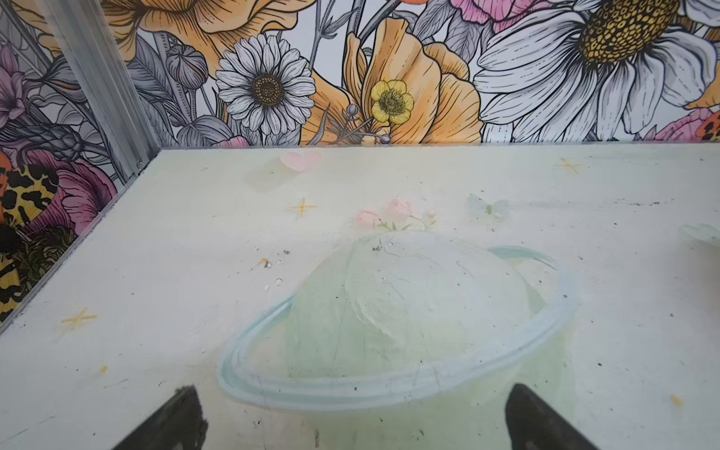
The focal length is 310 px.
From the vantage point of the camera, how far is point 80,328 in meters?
0.219

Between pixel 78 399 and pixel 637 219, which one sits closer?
pixel 78 399

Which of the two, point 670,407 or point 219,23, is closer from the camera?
point 670,407

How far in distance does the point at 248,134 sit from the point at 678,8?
21.68 inches

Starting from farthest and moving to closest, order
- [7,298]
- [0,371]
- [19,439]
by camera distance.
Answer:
1. [7,298]
2. [0,371]
3. [19,439]

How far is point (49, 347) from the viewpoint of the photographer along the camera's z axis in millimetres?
208

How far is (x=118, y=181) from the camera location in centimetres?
41.9

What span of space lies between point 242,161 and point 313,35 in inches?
6.60

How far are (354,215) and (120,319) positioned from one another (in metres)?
0.206

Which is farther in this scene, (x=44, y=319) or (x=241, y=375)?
(x=44, y=319)

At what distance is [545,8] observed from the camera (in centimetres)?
36.5

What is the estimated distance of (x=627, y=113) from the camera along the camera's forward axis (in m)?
0.446

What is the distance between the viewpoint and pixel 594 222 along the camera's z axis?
0.307 metres

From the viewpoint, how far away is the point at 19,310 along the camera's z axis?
0.229 m

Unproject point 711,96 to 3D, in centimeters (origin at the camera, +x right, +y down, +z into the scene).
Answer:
(48.3, -16.4, 43.4)

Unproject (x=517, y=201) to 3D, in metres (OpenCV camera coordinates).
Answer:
(0.167, -0.023, 0.332)

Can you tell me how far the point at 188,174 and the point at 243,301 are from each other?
20.5 centimetres

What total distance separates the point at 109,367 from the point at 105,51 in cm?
35.2

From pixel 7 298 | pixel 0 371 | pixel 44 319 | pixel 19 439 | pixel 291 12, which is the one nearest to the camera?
pixel 19 439

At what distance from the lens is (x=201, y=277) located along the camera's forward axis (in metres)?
0.254

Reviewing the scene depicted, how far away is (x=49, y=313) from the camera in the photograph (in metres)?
0.227

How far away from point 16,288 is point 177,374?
223 millimetres

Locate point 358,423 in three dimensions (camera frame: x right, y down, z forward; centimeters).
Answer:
(-0.1, 10.7, 17.6)
